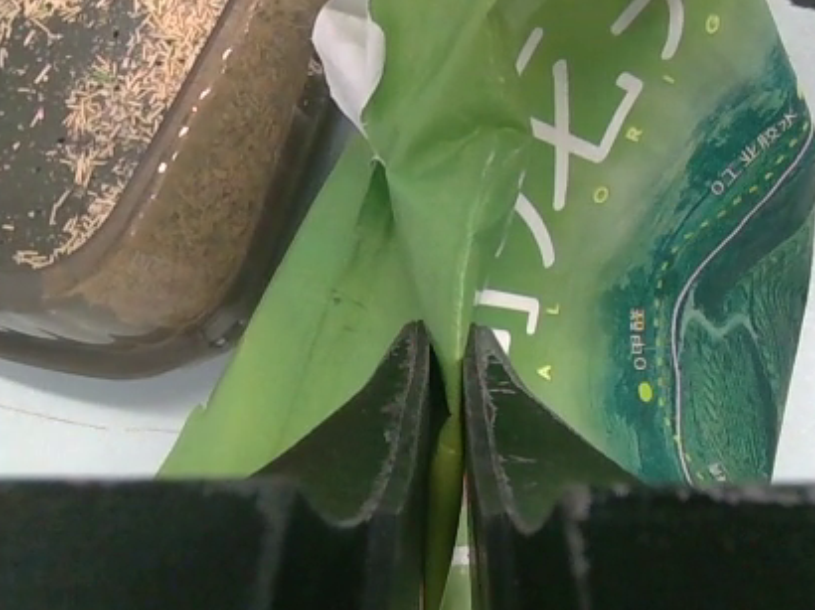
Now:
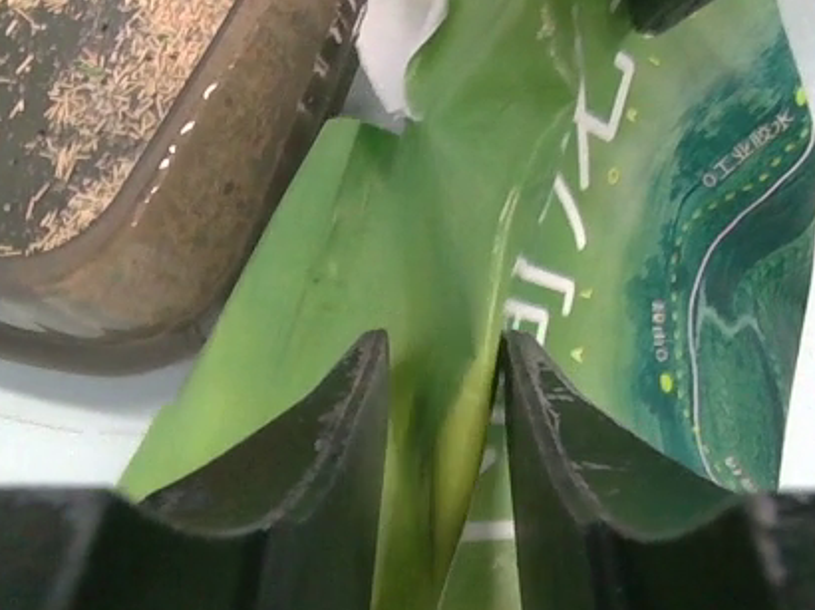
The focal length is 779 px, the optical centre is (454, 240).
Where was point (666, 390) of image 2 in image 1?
[646, 399]
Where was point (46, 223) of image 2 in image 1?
[68, 228]
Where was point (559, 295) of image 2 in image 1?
[523, 314]
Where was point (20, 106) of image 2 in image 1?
[40, 114]
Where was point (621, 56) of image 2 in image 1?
moved
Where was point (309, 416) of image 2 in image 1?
on the gripper
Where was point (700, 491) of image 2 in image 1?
on the gripper
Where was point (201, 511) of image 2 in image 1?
on the gripper
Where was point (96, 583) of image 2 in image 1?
on the gripper
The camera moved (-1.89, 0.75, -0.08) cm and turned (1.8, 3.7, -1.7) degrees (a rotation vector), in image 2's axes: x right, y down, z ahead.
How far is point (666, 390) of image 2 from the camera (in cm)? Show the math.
In image 1: (646, 399)
Lens distortion: small
With the camera's turn undone = (646, 399) rotated by (-1.8, -3.7, 1.7) degrees = (589, 427)
Shift in x = 589 - 666 = -77 px
Pixels from centre = 589 - 454 = 135 px
Depth = (focal length * move right - pixels from centre * move ahead) / shift = (779 * (-1.89) - 135 * (-0.08)) / (-77) = (-1472.31 - (-10.8)) / (-77) = -1461.51 / (-77) = 19.0 cm
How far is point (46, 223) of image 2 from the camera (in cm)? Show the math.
In image 1: (68, 228)
Lens distortion: small
With the camera's turn undone = (68, 228) rotated by (-1.8, -3.7, 1.7) degrees = (3, 240)
Shift in x = 3 - 46 = -43 px
Pixels from centre = 3 - 454 = -451 px
Depth = (focal length * move right - pixels from centre * move ahead) / shift = (779 * (-1.89) - (-451) * (-0.08)) / (-43) = (-1472.31 - 36.08) / (-43) = -1508.39 / (-43) = 35.1 cm
